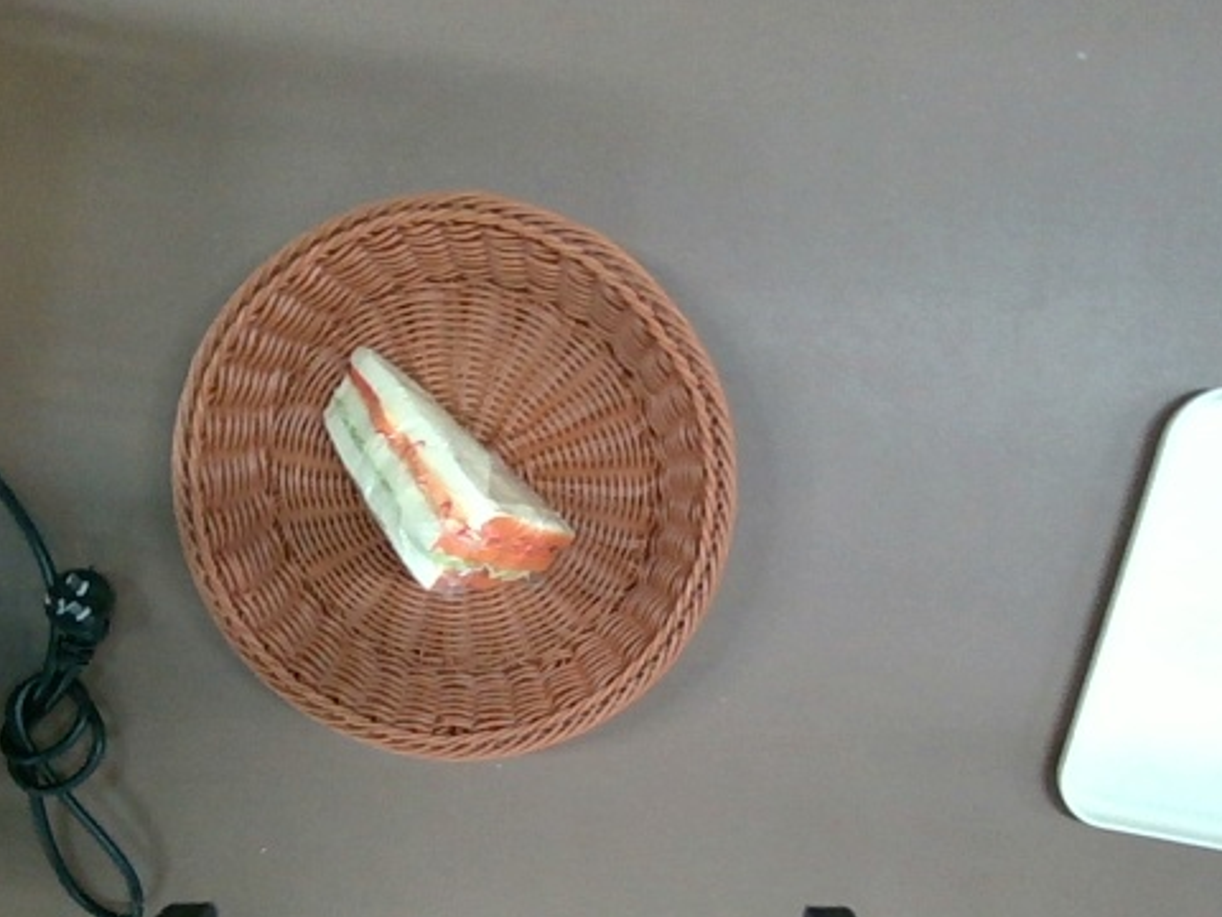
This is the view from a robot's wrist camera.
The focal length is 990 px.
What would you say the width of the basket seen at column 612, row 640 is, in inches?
Best guess: 11.5 inches.
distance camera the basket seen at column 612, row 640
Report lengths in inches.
About 21.7 inches.
